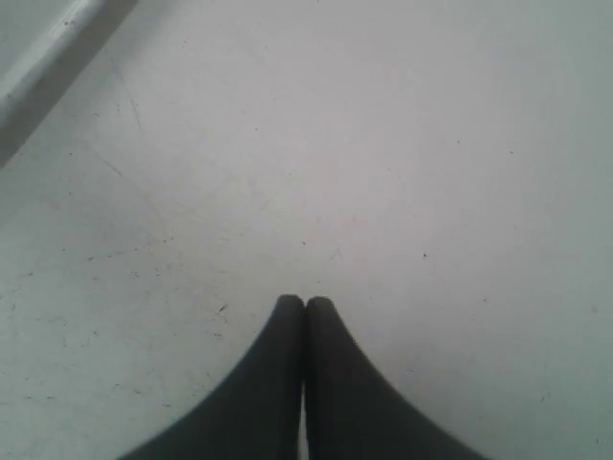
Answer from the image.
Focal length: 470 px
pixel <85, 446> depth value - 17.7 centimetres
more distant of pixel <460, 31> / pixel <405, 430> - pixel <460, 31>
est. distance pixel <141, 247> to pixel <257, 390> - 14.5 centimetres
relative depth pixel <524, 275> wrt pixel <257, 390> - 15.8 centimetres
